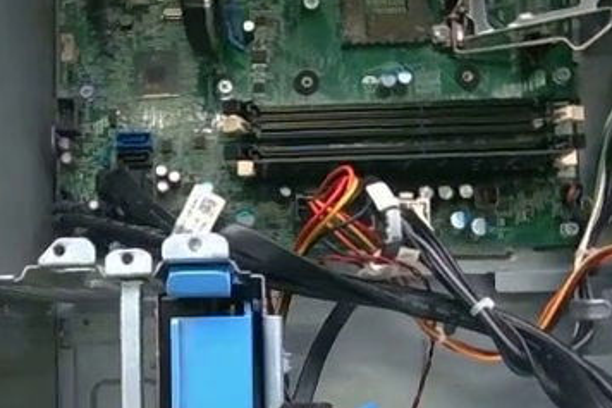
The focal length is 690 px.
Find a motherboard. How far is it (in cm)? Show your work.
Pixel: (269, 30)
Edges: (59, 62), (573, 62)
Size in pixels = 573 − 59 = 514 px
Real size ≈ 24.2 cm
Depth = focal length × real size ÷ size in pixels = 690 × 24.2 ÷ 514 = 32.5 cm
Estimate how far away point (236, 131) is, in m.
0.306
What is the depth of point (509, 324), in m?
0.256
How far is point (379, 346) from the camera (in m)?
0.332
